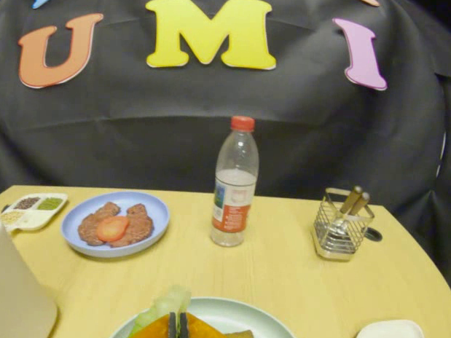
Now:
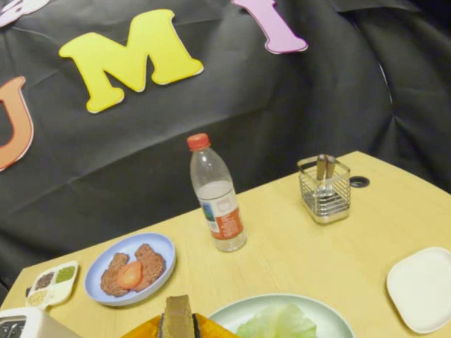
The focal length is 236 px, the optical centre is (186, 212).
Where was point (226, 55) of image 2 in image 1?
[303, 64]
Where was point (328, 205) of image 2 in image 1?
[336, 242]
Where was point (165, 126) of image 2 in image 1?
[212, 104]
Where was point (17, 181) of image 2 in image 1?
[48, 103]
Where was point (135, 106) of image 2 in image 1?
[194, 75]
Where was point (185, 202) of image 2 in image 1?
[200, 180]
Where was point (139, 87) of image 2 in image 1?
[206, 59]
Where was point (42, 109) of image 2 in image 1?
[105, 47]
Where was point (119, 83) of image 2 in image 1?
[188, 49]
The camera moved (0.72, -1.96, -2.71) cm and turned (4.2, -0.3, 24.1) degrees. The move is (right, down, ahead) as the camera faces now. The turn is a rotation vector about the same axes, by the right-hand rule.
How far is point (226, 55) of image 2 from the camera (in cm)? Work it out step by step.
Same point in image 1: (303, 64)
Lens distortion: too large to triangulate
Depth ≈ 54.5 cm
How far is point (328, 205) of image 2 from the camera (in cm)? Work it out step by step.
Same point in image 1: (336, 242)
Lens distortion: too large to triangulate
Depth ≈ 38.5 cm
